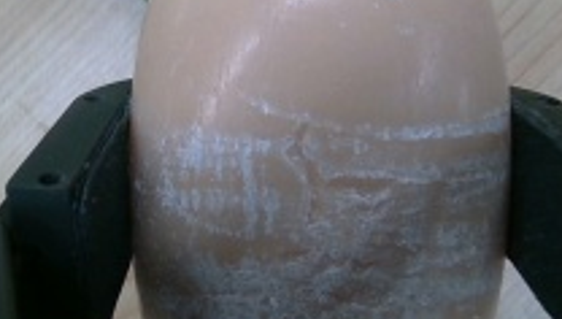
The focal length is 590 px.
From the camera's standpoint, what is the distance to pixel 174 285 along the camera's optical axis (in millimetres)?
76

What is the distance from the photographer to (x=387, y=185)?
0.070 metres

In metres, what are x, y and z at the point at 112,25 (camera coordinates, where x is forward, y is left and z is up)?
(0.170, 0.050, 0.040)

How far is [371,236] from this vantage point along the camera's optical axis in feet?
0.235

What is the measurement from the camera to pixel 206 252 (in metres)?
0.073

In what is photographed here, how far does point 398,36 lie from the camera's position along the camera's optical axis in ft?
0.226

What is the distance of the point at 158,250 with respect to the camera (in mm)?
76

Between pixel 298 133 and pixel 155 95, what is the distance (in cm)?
1.9

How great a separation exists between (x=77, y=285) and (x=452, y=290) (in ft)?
0.152

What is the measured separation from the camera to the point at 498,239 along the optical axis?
0.082 metres

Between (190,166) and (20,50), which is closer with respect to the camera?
(190,166)

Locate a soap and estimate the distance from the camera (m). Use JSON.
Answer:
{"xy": [317, 158], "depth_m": 0.069}

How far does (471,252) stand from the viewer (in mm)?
77

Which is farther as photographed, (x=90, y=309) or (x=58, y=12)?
(x=58, y=12)

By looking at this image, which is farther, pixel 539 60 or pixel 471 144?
pixel 539 60

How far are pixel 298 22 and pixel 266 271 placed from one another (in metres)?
0.030

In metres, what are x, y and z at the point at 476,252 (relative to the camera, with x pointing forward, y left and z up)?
(0.077, -0.025, -0.012)
